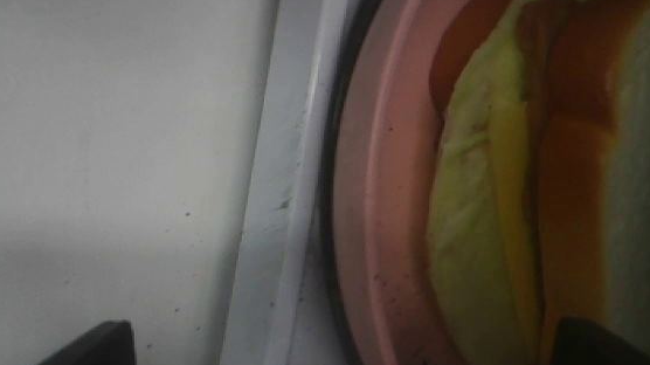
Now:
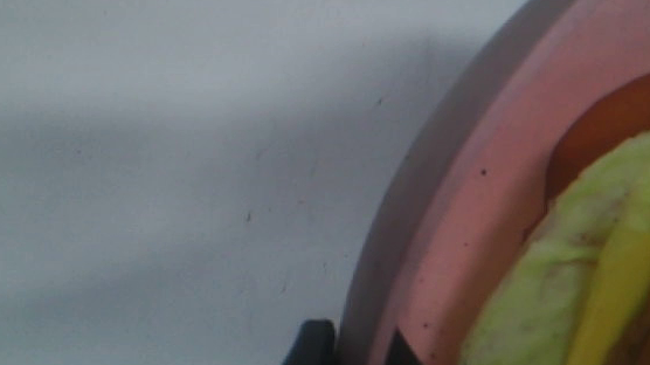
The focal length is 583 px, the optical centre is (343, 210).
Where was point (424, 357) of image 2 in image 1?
moved
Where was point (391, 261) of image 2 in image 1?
moved
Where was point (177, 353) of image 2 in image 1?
out of view
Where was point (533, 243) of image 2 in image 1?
moved
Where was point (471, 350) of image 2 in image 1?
moved
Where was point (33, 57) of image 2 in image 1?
out of view
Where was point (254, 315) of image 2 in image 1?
out of view
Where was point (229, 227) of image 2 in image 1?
out of view
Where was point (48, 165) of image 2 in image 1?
out of view
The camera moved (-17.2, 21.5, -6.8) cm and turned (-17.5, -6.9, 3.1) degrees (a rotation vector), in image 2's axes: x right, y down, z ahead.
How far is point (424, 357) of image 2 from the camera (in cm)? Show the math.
In image 1: it moved, so can't triangulate
Depth ≈ 12.5 cm
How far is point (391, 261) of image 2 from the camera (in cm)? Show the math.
In image 1: it moved, so can't triangulate
Depth ≈ 9.1 cm
